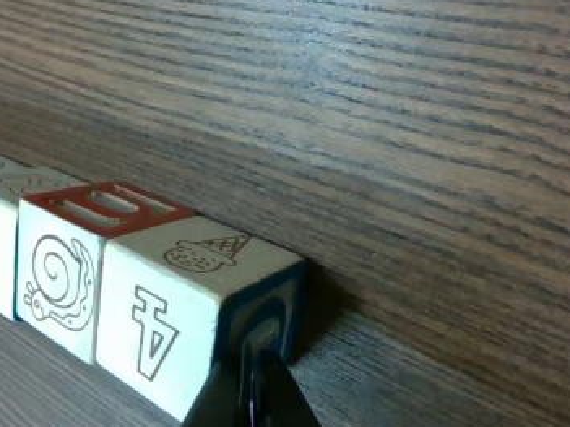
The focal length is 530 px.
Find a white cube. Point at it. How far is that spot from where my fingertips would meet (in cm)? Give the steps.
Where the fingertips would meet: pixel (250, 373), depth ≈ 9.5 cm
White cube: pixel (203, 284), depth ≈ 9.4 cm
Forward = object depth − fingertip depth = 9.4 − 9.5 = -0.1 cm
Right of the fingertips ≈ -0.8 cm
Down from the fingertips ≈ -1.6 cm
Total distance = √(forward² + right² + down²) = √((-0.1)² + (-0.8)² + (-1.6)²) = 1.8 cm
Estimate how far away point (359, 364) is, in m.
0.11
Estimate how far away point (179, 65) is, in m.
0.13
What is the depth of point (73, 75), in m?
0.15
